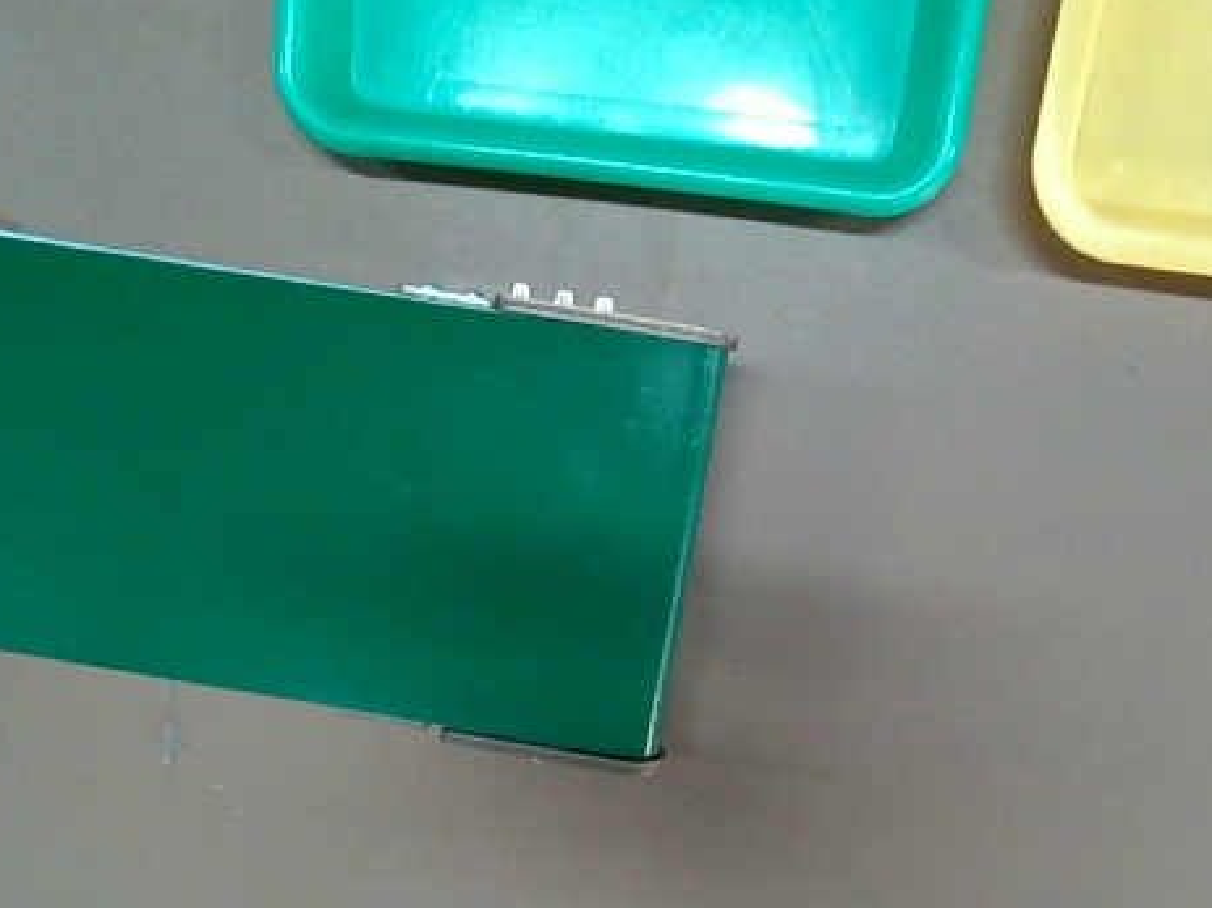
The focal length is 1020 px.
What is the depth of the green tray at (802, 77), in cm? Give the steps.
Physical span ≈ 25.0 cm
Edges: (281, 81), (972, 81)
Span in the image = 972 − 281 = 691 px
Distance = focal length × physical span / span in the image = 1020 × 25.0 / 691 = 36.9 cm
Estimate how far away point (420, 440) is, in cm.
34.6
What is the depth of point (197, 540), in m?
0.355
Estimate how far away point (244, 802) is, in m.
0.456
